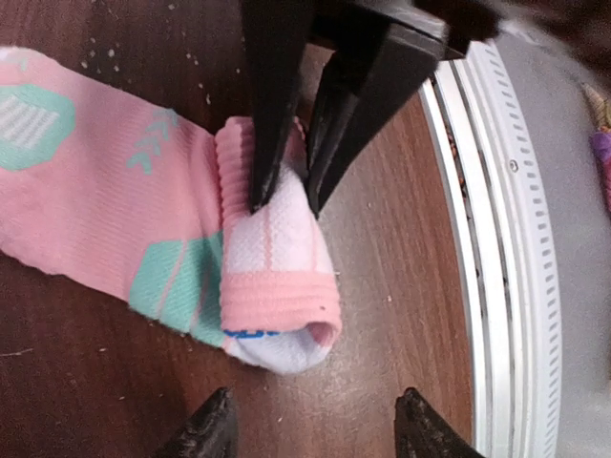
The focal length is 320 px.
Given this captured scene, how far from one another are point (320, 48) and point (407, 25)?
111 mm

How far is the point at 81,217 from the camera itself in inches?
4.23

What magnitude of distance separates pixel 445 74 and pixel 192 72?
0.178 metres

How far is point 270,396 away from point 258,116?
11.7cm

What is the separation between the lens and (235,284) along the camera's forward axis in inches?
3.99

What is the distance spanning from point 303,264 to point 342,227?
0.060 meters

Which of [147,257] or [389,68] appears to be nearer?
[389,68]

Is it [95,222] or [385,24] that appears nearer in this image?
[385,24]

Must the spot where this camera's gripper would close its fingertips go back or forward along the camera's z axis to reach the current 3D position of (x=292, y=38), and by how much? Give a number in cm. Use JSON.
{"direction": "back", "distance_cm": 2.1}

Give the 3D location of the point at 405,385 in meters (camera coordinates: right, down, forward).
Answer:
(0.051, 0.082, 0.161)

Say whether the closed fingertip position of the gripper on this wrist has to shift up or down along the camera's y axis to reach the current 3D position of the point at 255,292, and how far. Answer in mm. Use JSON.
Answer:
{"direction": "up", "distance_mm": 36}

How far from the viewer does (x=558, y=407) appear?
220mm

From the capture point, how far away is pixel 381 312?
160 mm

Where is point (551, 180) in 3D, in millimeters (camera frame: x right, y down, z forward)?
(225, -55, 244)

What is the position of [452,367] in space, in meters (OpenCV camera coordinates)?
(0.085, 0.080, 0.175)

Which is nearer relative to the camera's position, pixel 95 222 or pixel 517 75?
pixel 95 222

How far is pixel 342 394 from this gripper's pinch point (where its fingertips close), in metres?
0.061

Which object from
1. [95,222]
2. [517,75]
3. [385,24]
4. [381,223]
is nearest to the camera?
[385,24]

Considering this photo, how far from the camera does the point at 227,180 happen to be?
0.390ft

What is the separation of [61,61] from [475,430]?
0.338 metres

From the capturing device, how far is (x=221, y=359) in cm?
12.8

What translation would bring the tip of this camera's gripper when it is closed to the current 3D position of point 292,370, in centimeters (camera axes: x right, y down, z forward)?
(-0.9, -0.1, 2.6)

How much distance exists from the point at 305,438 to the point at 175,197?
0.417 feet

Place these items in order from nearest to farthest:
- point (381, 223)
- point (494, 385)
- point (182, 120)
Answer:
point (182, 120) → point (381, 223) → point (494, 385)

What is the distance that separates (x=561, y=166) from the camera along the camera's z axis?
26.0 cm

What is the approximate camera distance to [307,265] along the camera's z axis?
4.07 inches

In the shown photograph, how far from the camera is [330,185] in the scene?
0.106 metres
